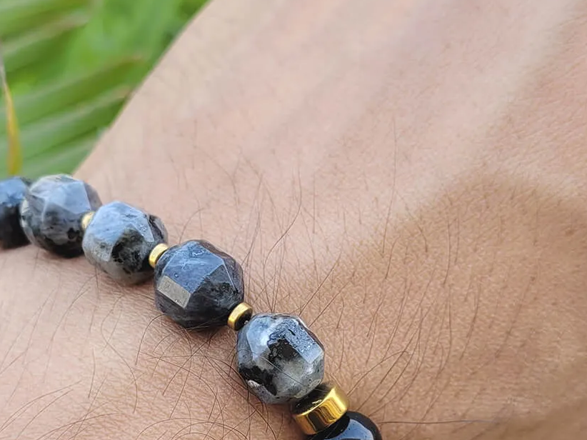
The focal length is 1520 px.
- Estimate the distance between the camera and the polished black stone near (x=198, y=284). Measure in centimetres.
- 16.6 centimeters
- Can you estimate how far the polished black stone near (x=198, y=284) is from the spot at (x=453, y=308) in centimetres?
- 3.2 centimeters
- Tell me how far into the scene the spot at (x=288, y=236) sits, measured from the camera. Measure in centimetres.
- 17.8 centimeters
